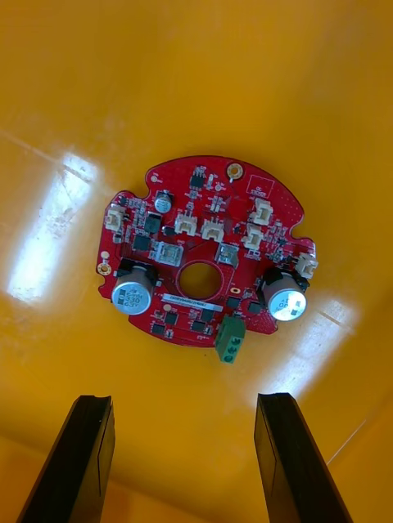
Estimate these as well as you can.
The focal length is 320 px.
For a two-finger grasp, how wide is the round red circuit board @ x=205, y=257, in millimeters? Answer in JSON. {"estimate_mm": 89}
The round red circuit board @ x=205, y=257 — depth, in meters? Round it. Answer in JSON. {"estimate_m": 0.14}
